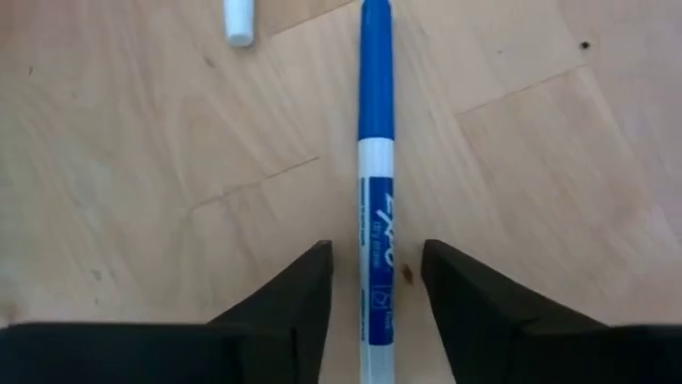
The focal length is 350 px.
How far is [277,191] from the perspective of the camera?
91mm

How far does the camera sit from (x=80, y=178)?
9.3cm

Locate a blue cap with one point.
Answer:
[376, 91]

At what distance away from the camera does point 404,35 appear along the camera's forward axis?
0.305 feet

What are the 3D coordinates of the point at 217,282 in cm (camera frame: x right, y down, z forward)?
(-3.3, 2.3, 9.0)

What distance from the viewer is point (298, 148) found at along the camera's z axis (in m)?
0.091

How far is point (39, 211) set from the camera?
9.3 centimetres

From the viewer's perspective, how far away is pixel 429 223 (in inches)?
3.50

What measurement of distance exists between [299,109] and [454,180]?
0.045 meters

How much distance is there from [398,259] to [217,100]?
2.52 inches

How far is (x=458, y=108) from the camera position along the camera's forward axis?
0.297ft

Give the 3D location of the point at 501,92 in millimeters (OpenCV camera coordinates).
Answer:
(41, -27, 90)

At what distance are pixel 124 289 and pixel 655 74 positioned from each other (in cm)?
15.1

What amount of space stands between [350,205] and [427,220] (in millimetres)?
20

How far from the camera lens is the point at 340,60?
93 millimetres
